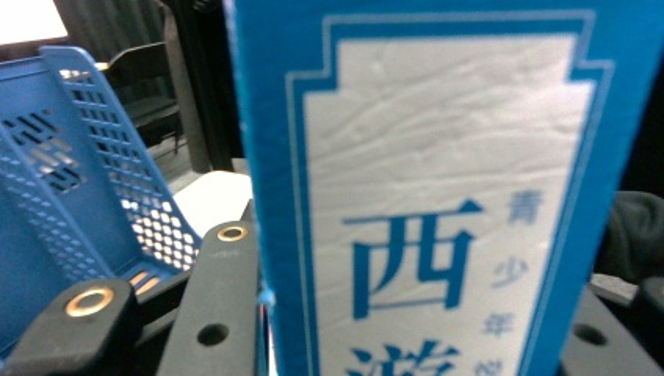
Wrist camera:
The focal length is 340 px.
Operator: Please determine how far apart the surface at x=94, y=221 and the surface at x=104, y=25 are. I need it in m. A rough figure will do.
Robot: Approximately 2.27 m.
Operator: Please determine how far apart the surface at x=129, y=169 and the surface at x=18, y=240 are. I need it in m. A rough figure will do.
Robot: Approximately 0.12 m.
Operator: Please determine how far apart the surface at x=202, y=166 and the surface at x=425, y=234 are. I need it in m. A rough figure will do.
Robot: Approximately 1.78 m.
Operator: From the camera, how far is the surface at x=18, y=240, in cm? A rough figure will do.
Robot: The surface at x=18, y=240 sits about 33 cm away.
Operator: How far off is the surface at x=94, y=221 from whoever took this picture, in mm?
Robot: About 391 mm from the camera.
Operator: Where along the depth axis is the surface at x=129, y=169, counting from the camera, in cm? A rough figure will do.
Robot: That's 36 cm.
